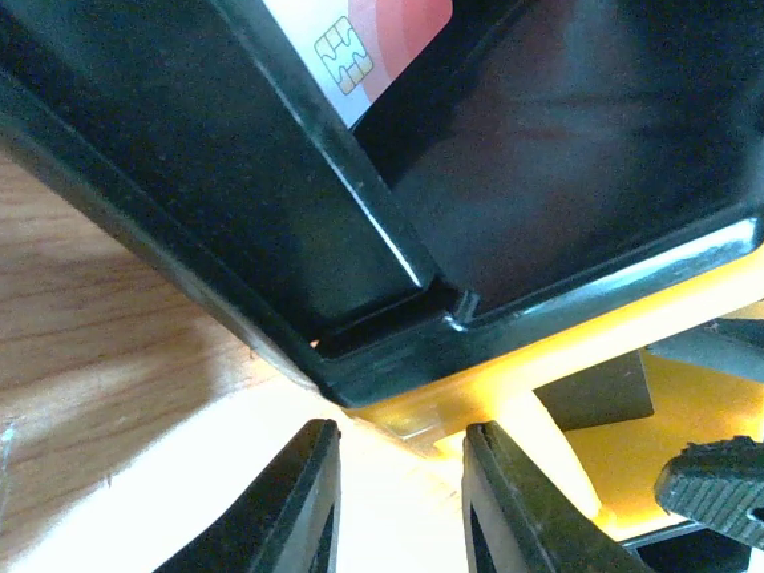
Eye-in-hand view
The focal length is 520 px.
How far am I from the thin credit card at (359, 5), measured at the fingertips? [mm] Format: JSON
Answer: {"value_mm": 79}
